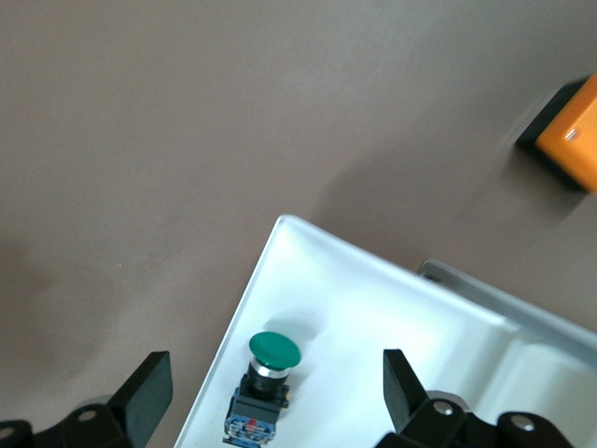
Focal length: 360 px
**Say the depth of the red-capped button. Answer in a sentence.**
I can't tell, because I don't see any red-capped button.

**Point to a button, then give the depth in centimeters.**
(266, 374), 25 cm

